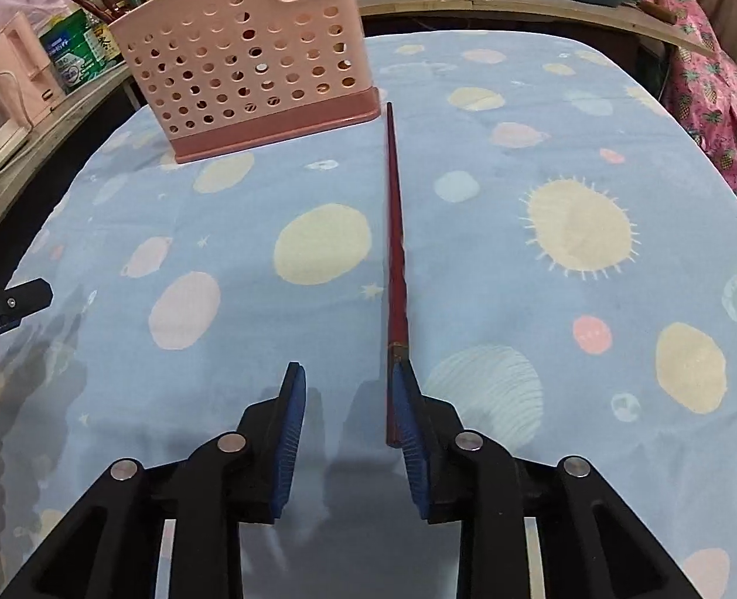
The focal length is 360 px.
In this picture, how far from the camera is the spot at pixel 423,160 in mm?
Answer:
Estimated at 209 millimeters.
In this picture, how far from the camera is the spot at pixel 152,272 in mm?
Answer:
Estimated at 198 millimeters.
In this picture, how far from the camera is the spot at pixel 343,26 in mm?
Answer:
Estimated at 190 millimeters.
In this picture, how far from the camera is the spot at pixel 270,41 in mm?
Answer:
Estimated at 192 millimeters.
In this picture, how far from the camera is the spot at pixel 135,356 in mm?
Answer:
Estimated at 166 millimeters.
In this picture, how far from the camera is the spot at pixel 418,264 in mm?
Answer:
Estimated at 168 millimeters.
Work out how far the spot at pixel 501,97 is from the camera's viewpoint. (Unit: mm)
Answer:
Close to 243 millimeters.
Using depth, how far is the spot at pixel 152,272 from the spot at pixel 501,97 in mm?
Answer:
I get 286 millimeters.
